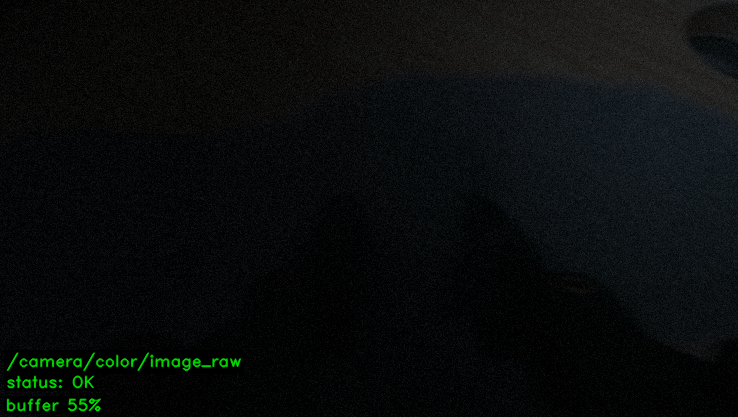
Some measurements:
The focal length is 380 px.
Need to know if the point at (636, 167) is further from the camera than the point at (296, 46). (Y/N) N.
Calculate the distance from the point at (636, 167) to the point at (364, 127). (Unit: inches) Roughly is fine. 3 inches.
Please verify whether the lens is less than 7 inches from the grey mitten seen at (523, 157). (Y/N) Y.
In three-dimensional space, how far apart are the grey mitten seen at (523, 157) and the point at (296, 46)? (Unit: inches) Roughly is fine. 4 inches.
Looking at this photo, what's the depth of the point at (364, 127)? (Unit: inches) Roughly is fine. 5 inches.
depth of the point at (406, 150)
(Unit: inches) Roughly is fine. 5 inches.
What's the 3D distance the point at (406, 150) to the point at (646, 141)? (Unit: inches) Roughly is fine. 3 inches.
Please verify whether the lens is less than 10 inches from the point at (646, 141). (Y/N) Y.
